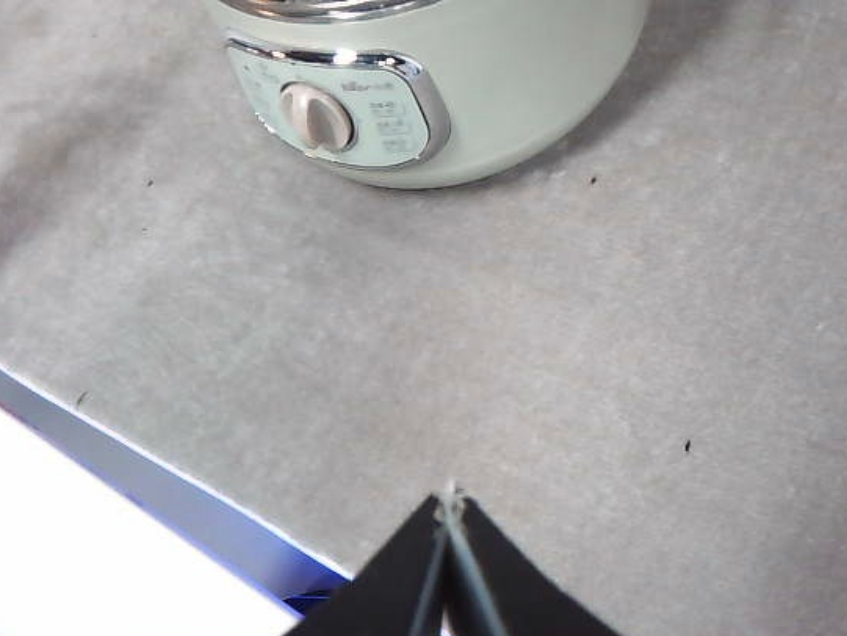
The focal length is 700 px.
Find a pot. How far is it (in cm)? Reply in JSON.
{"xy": [492, 93], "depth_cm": 34.2}
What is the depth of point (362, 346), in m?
0.395
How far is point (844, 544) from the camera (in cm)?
30.2
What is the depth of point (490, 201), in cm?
41.4
